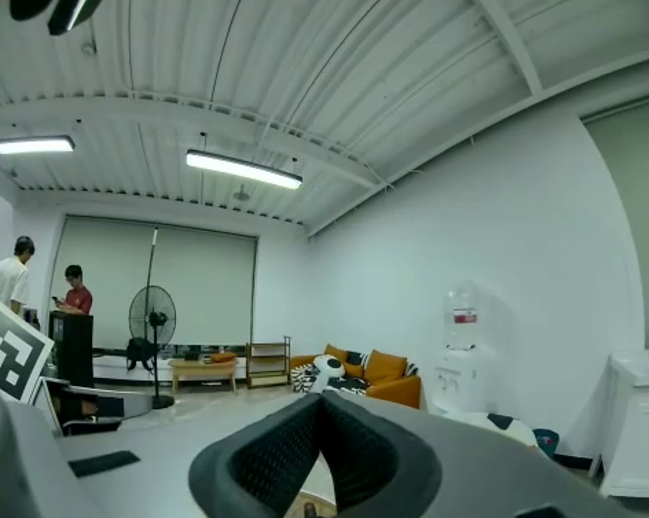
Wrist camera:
Query: Locate a standing fan with one point.
Result: (151,315)
Query: Let me know how far beyond pixel (382,248) pixel (341,308) sits along the viewing direction.
Result: 0.47 m
Query: Next, the distance between pixel (261,252) and pixel (455,379).
Result: 3.37 m
